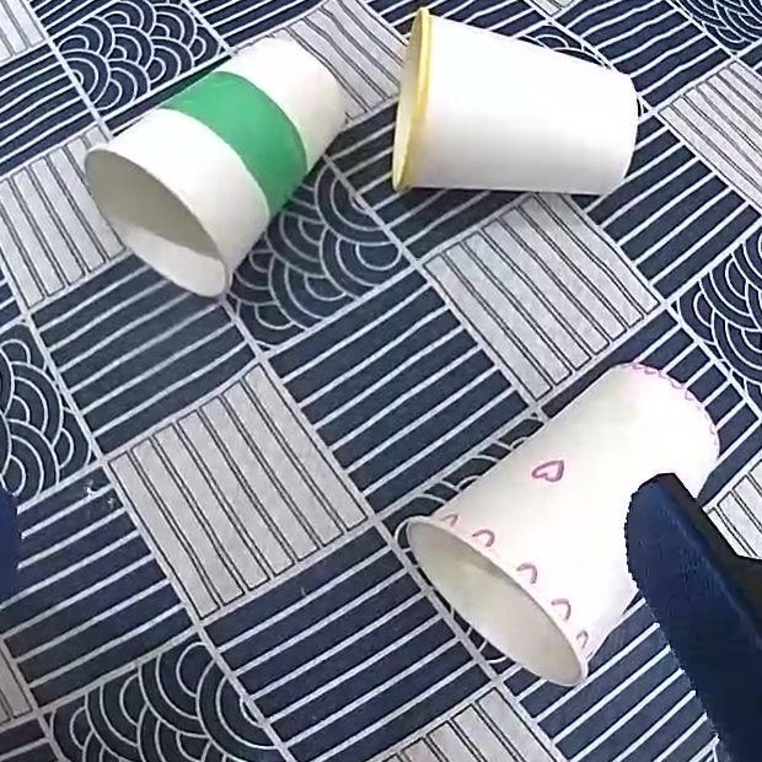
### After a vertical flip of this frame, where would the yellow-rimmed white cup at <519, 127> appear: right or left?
right

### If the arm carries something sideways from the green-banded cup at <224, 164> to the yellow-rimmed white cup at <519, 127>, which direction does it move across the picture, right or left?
right

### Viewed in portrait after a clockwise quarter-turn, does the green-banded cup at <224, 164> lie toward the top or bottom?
top

